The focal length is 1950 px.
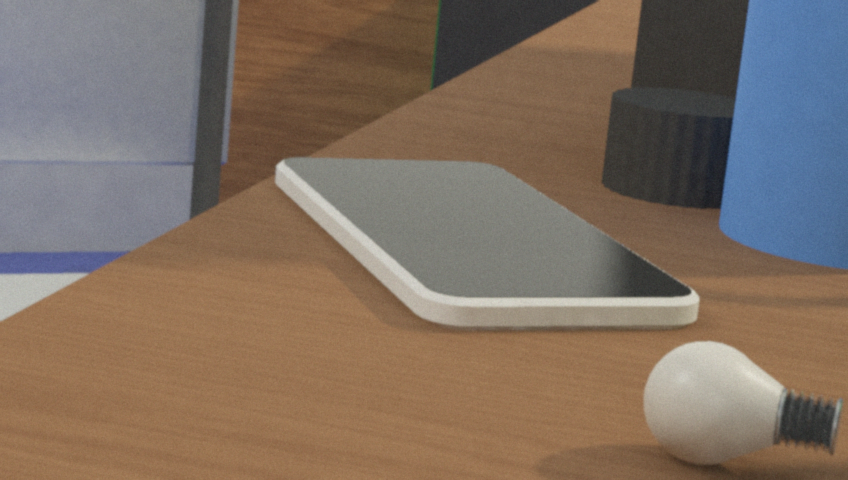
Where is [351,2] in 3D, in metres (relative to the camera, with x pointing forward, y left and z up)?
(3.027, 0.112, 0.368)

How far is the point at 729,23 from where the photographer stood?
2.354ft

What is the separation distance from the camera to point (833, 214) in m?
0.567

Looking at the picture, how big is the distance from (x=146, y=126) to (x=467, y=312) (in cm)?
148.4

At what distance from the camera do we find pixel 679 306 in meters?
0.488

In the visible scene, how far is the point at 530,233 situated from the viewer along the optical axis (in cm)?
54.0

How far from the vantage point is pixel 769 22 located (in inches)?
22.59

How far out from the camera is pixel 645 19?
2.480ft

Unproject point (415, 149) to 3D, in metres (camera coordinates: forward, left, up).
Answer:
(0.680, 0.003, 0.032)

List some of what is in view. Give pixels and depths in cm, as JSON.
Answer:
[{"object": "phone", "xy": [482, 247], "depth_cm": 52.0}, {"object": "cap", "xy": [668, 146], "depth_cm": 62.7}]

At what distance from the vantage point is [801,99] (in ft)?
1.857

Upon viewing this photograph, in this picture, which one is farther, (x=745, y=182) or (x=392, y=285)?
(x=745, y=182)

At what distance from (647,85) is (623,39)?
258 millimetres

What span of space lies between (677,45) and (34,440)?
1.382 ft

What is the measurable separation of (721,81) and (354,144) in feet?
0.471

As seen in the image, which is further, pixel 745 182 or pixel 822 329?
pixel 745 182

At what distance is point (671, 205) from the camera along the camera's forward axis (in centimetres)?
63.1
